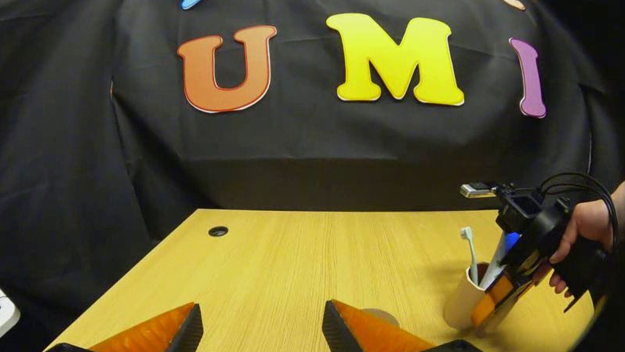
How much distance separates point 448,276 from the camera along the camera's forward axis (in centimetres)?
38.0

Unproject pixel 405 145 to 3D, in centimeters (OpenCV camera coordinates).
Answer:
(24.4, -9.4, 62.1)

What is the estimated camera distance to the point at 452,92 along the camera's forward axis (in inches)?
22.62

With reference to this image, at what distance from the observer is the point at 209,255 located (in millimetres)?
453

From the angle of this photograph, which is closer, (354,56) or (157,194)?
(354,56)

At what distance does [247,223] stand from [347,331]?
0.525m

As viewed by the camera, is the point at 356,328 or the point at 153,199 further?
the point at 153,199

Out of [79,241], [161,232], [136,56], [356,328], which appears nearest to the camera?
[356,328]

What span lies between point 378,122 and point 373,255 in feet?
1.200

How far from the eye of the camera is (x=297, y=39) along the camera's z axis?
1.888ft

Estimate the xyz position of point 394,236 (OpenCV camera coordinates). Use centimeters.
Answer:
(18.9, 14.7, 53.2)

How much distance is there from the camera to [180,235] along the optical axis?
1.724 ft

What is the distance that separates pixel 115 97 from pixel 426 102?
90.2 centimetres

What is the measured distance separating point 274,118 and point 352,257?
0.417 metres

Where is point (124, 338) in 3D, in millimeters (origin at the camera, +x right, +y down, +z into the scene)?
(-83, 83, 66)

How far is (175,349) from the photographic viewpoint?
2.88 inches

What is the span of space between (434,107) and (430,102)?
0.062 feet

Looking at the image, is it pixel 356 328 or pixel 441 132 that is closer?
pixel 356 328

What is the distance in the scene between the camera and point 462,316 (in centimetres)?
25.3

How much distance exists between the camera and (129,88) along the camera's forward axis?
57.1 cm

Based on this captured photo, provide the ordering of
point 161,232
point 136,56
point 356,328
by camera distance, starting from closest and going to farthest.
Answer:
point 356,328
point 136,56
point 161,232

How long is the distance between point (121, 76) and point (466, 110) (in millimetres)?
1012

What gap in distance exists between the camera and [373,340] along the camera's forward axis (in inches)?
3.59
